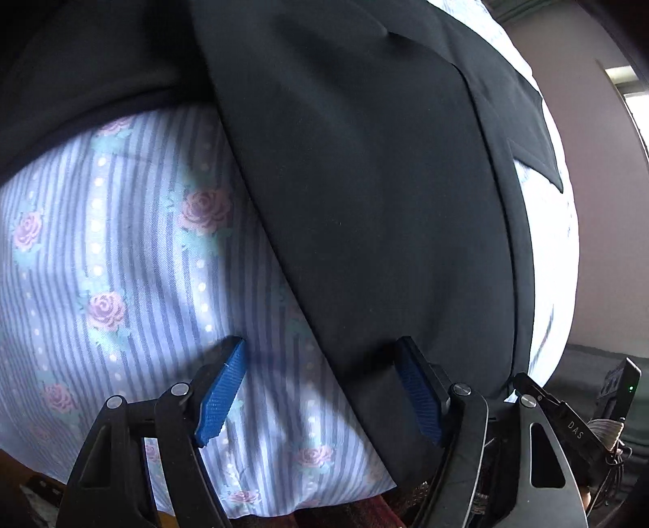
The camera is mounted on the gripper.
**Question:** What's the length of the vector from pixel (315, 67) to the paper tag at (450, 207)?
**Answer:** No paper tag visible

**Question:** Range to pixel (282, 185)?
**Answer:** 8.2 centimetres

**Question:** At which pixel can you see any bed sheet, and how far away, in centimetres?
**Answer:** (122, 243), 7.7 centimetres

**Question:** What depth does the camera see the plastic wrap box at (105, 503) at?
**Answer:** Not in view

